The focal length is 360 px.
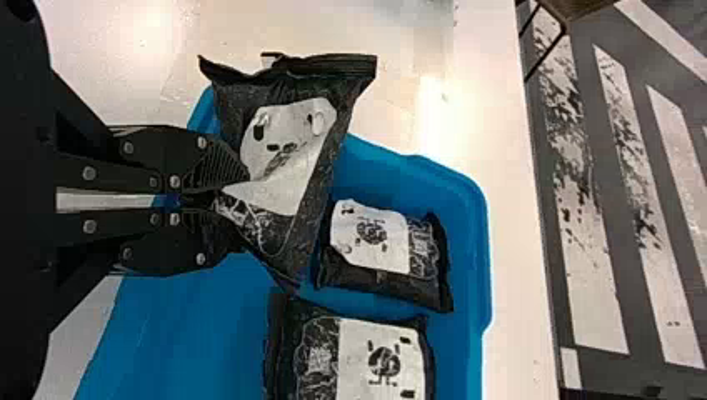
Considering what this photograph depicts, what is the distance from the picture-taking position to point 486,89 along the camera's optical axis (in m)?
0.510

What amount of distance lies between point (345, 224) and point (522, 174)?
31.5cm

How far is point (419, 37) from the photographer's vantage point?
474 millimetres

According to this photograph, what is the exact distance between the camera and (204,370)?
0.235 metres

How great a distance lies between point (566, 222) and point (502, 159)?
1.611 m

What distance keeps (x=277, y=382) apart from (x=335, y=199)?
5.91 inches

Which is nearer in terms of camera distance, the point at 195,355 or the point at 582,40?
the point at 195,355

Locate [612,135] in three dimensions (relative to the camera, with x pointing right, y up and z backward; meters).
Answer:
(1.706, 0.422, -2.408)

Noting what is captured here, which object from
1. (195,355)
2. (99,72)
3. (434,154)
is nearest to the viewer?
(195,355)

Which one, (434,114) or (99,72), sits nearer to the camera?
(99,72)

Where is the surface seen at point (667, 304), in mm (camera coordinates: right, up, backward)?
(1740, -596, -2020)

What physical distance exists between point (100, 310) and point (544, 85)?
246.5 cm

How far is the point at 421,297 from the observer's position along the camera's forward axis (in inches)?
11.32

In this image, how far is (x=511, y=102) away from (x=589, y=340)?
5.081 ft

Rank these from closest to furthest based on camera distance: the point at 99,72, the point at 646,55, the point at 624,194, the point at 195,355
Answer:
1. the point at 195,355
2. the point at 99,72
3. the point at 624,194
4. the point at 646,55

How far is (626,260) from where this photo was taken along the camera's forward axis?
197.0 cm

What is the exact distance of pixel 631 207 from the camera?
2201 millimetres

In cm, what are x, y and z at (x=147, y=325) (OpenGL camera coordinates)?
(-11.2, -6.8, -19.1)

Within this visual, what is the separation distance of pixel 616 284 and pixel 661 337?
38.4cm

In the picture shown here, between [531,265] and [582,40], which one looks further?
[582,40]

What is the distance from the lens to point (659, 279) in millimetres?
2074

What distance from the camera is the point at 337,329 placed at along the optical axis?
10.11 inches

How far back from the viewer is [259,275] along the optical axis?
273mm
